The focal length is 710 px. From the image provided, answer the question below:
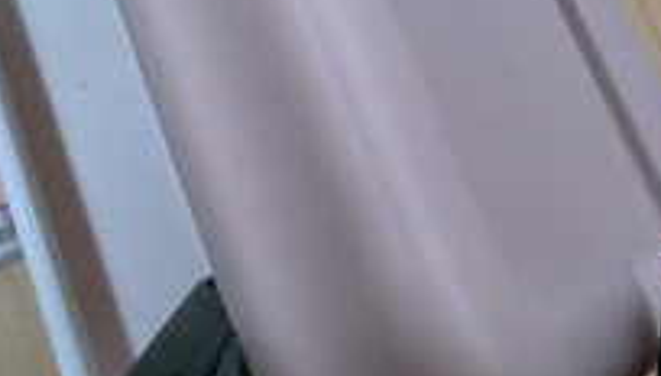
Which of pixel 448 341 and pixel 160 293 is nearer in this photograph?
pixel 448 341

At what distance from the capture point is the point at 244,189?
0.09 meters

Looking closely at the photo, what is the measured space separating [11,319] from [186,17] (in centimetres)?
23.9

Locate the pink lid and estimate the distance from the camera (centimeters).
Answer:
[406,196], 8.1 centimeters

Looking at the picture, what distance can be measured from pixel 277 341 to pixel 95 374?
0.11 m

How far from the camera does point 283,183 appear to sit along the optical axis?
84 mm

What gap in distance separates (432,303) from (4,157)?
0.441 ft

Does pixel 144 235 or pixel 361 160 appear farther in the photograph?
pixel 144 235

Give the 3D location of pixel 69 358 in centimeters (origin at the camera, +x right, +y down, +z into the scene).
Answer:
(-5.8, 3.9, 16.2)

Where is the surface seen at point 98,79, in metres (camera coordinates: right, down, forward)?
(-0.067, -0.031, 0.219)

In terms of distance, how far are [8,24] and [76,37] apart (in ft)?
0.06

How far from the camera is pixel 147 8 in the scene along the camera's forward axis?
92 mm

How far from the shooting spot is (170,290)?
0.654ft

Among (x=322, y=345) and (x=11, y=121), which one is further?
(x=11, y=121)

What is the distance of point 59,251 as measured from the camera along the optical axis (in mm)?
197

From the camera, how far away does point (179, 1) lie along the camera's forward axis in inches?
3.54

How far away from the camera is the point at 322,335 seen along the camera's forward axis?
81mm

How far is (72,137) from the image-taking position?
0.21 m
